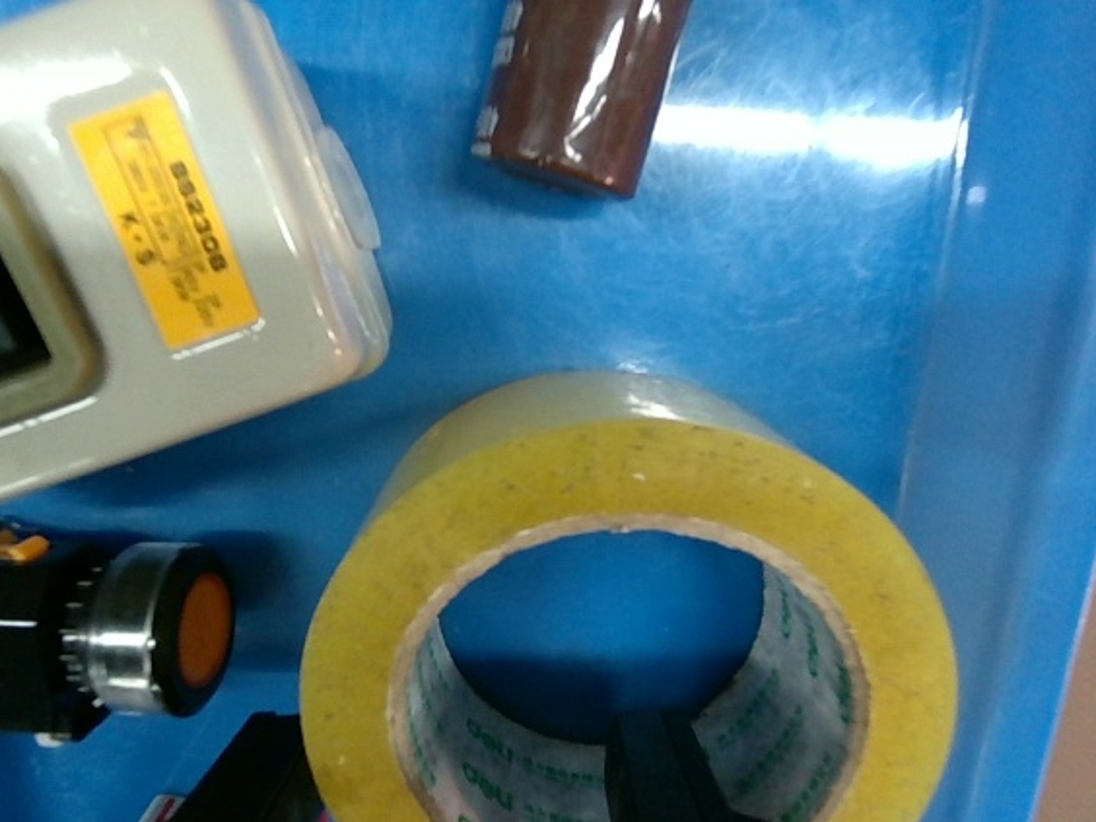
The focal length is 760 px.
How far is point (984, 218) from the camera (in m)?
0.143
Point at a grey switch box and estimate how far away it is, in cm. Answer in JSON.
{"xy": [100, 253], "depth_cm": 10.1}
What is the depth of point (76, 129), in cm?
9.6
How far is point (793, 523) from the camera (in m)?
0.115
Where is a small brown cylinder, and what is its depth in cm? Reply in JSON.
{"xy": [582, 88], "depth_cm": 11.9}
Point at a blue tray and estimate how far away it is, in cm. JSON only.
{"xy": [819, 234], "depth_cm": 14.9}
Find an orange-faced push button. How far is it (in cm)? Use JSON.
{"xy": [138, 632], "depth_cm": 14.1}
